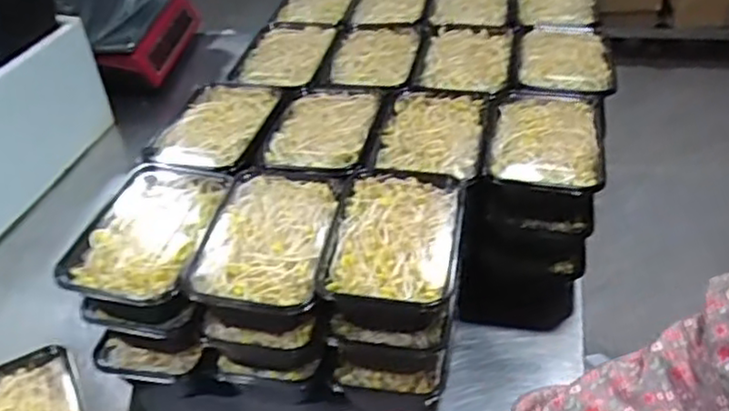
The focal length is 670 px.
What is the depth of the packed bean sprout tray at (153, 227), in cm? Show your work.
Endpoints: (175, 168), (108, 300)
Real size ≈ 15.1 cm
Apparent size = √((175 - 108)² + (300 - 168)²) = 148 px
Distance = focal length · real size / apparent size = 670 · 15.1 / 148 = 68.4 cm
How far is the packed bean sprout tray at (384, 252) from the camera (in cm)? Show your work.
Endpoints: (394, 171), (394, 332)
Real size ≈ 15.6 cm
Apparent size = 332 - 171 = 161 px
Distance = focal length · real size / apparent size = 670 · 15.6 / 161 = 64.9 cm
